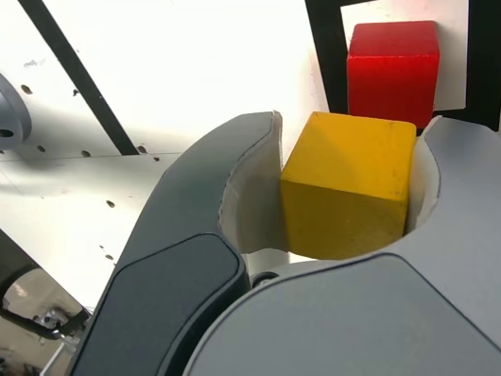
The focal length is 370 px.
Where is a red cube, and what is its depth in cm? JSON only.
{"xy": [392, 72], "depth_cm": 16.9}
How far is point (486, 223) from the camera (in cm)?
6.6
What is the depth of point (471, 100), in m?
0.208
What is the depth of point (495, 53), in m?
0.189
